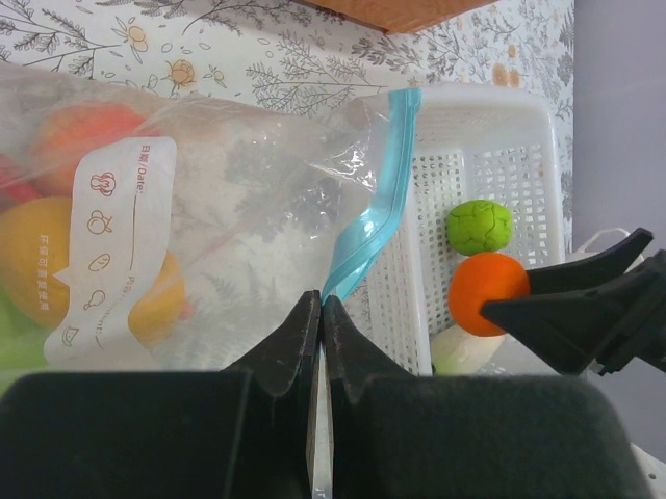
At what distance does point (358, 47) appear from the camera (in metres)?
0.417

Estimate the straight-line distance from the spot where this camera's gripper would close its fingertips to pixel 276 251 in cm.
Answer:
22.2

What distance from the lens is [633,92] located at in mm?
693

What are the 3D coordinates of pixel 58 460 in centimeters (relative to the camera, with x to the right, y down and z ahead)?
(-2.0, 1.5, 3.0)

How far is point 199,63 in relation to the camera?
0.319 meters

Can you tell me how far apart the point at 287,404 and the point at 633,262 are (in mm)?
380

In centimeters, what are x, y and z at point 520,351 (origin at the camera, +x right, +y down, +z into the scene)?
(25.5, 12.8, 52.7)

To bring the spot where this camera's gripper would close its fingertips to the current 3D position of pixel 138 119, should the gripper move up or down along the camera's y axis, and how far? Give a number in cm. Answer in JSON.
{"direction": "up", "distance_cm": 11.2}

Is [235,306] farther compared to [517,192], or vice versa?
[517,192]

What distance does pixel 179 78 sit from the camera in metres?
0.310

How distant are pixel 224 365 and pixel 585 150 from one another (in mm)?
762

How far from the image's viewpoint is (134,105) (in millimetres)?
287

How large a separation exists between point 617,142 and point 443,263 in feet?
1.562

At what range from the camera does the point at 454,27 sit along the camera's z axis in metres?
0.511

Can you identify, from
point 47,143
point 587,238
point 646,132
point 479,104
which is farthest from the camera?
point 587,238

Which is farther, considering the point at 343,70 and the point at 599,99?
the point at 599,99

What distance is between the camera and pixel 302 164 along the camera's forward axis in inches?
14.87

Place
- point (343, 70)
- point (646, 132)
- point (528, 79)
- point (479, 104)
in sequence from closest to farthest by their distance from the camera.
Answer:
point (479, 104), point (343, 70), point (528, 79), point (646, 132)

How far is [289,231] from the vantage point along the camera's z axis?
375 millimetres

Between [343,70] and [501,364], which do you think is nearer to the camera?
[343,70]

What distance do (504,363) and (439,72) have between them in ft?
1.235

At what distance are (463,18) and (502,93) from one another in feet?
0.657

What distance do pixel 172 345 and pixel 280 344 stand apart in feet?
0.819

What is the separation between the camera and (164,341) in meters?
0.310

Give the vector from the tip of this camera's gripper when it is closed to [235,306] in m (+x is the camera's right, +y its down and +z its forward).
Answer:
(-0.074, 0.027, 0.195)

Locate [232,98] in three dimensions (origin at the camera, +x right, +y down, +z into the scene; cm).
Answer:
(-7.6, -12.8, 33.7)

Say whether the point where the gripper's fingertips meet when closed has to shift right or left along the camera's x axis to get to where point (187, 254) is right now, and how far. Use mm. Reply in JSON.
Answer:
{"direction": "left", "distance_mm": 106}
